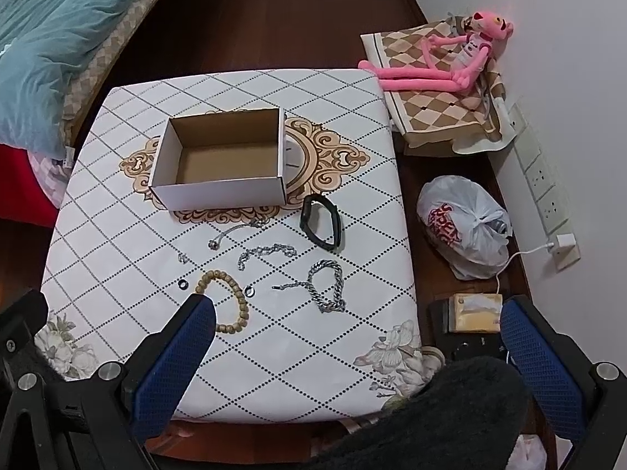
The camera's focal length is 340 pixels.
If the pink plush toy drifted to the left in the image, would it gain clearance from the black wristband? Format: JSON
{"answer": "no"}
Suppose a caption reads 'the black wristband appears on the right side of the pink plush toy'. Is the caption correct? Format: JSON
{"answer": "no"}
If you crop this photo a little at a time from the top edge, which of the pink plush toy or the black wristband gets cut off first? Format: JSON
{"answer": "the pink plush toy"}
